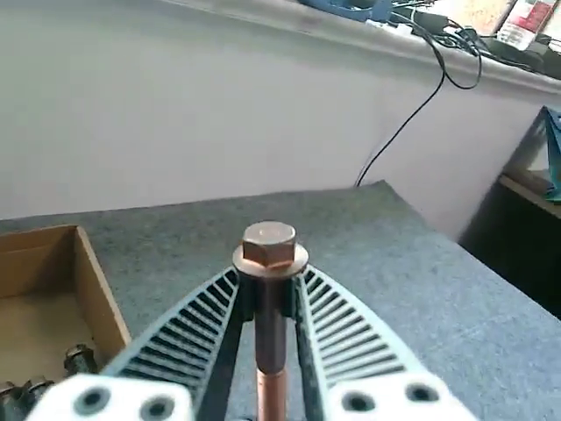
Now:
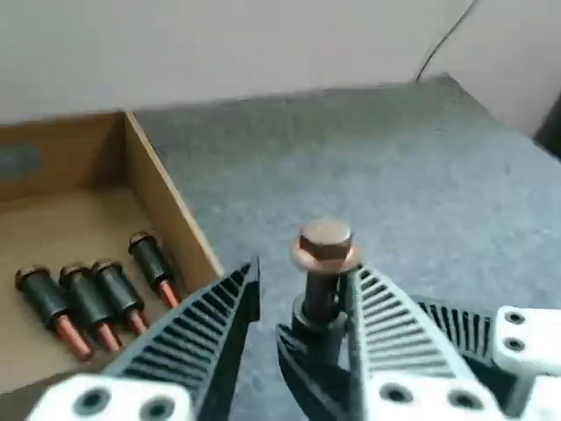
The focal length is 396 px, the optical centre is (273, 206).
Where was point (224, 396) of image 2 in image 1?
on the gripper
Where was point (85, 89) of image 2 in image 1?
hidden
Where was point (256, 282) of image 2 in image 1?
on the gripper
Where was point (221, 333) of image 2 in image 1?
on the gripper
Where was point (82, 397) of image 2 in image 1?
on the gripper
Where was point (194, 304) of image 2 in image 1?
on the gripper
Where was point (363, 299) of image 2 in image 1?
on the gripper
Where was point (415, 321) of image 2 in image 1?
on the gripper
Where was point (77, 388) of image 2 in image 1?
on the gripper
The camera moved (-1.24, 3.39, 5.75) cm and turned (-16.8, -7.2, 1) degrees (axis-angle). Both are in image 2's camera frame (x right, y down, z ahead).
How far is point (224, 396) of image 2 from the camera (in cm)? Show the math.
Match in image 1: it moves with the camera, so can't triangulate
Estimated depth ≈ 9.5 cm
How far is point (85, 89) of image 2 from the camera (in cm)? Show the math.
Match in image 1: hidden, so can't triangulate
Estimated depth ≈ 42.8 cm
